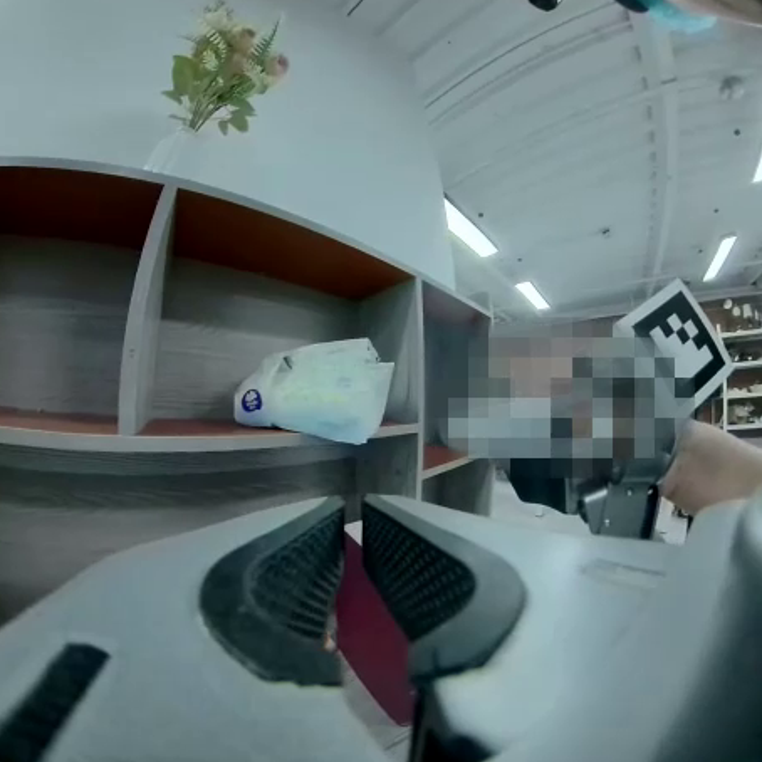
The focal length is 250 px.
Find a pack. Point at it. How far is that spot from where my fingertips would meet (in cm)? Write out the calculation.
Where the fingertips would meet: pixel (362, 493), depth ≈ 11.0 cm
Pack: pixel (316, 391), depth ≈ 21.4 cm
Forward = object depth − fingertip depth = 21.4 − 11.0 = 10.4 cm
Right of the fingertips ≈ -3.3 cm
Down from the fingertips ≈ -4.1 cm
Distance = √(forward² + right² + down²) = √(10.4² + (-3.3)² + (-4.1)²) = 11.7 cm
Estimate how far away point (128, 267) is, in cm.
23.2
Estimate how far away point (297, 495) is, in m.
0.350
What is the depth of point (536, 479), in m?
0.166
